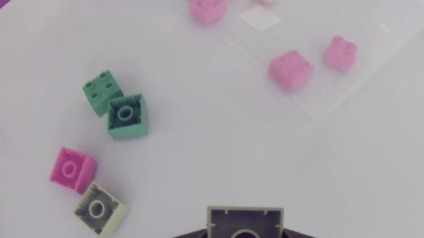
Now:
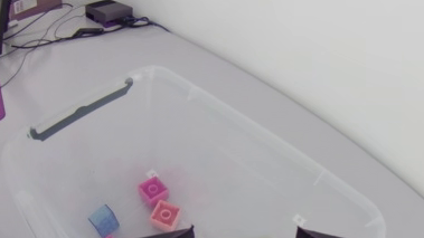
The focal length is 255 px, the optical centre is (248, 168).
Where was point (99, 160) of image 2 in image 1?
out of view
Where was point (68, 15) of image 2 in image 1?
out of view
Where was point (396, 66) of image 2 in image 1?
out of view
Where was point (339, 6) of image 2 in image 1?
out of view
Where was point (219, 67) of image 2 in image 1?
out of view
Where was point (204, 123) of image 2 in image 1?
out of view
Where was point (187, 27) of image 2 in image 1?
out of view
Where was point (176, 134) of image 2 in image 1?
out of view
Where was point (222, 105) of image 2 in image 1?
out of view
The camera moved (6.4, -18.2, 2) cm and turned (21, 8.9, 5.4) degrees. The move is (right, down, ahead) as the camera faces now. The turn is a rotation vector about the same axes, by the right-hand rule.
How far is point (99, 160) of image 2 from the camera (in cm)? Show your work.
Match in image 1: out of view, so can't triangulate
Estimated depth ≈ 36.1 cm
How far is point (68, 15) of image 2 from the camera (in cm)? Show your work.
Match in image 1: out of view, so can't triangulate
Estimated depth ≈ 77.2 cm
